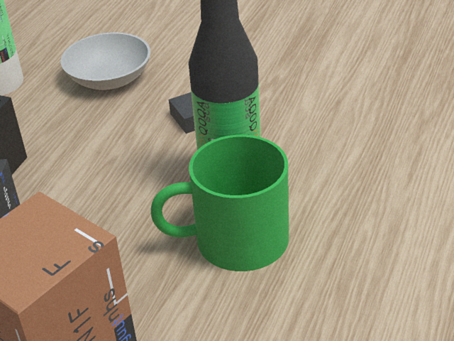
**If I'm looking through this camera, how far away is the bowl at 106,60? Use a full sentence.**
Looking through the camera, the bowl at 106,60 is about 972 millimetres away.

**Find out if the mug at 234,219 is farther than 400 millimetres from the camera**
Yes

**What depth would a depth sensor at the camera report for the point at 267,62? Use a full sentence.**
The distance from the camera to the point at 267,62 is 959 millimetres.

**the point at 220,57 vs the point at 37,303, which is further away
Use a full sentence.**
Of the pair the point at 220,57 and the point at 37,303, the one farther out is the point at 220,57.

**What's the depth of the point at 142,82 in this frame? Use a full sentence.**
The estimated depth of the point at 142,82 from the camera is 942 millimetres.

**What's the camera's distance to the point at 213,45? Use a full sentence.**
From the lens, the point at 213,45 is about 677 millimetres away.

